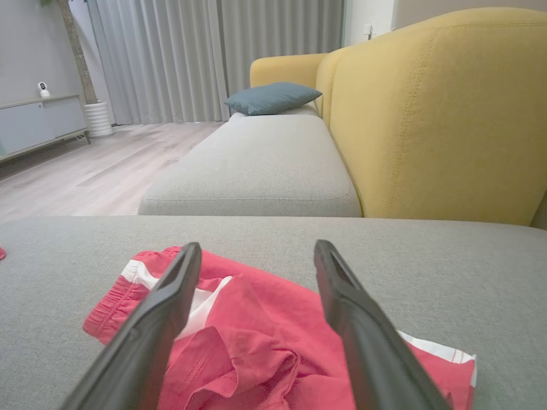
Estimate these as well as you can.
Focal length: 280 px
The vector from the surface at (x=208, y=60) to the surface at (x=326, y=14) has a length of 57 inches.
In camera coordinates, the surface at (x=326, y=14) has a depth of 130 inches.
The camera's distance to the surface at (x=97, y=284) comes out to 13 inches.
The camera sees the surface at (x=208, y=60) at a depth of 139 inches.
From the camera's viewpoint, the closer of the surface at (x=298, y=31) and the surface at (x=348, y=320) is the surface at (x=348, y=320).
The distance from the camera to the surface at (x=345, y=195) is 27 inches.
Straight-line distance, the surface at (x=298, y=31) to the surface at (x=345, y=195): 132 inches.
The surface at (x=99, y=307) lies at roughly 9 inches from the camera.
